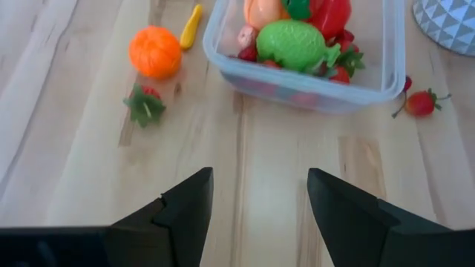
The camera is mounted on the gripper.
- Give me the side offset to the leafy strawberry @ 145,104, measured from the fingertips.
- For the leafy strawberry @ 145,104: 0.098 m left.
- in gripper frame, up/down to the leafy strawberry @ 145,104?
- 0.007 m up in the tool frame.
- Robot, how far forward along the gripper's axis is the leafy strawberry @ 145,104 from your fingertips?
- 0.123 m forward.
